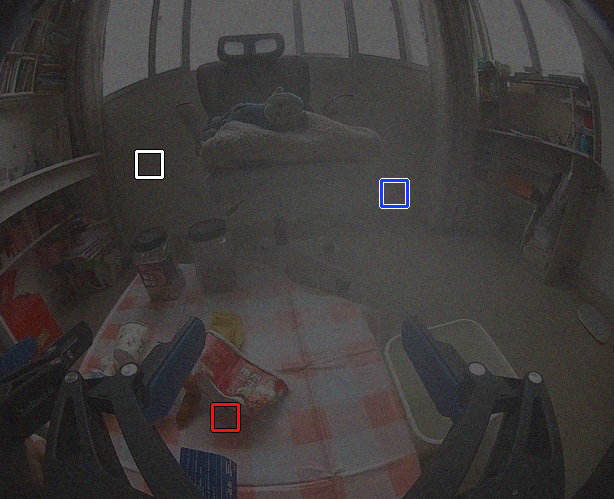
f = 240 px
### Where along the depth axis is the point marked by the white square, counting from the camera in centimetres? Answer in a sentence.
The depth at the point marked by the white square is 115.1 cm.

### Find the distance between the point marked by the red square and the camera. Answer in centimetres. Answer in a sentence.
The distance from the camera to the point marked by the red square is 27.8 cm.

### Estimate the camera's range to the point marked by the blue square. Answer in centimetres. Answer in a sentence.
The depth of the point marked by the blue square is 152.4 cm.

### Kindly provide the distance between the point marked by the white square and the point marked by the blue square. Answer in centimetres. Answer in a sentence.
The real-world distance between the point marked by the white square and the point marked by the blue square is approximately 157.4 cm.

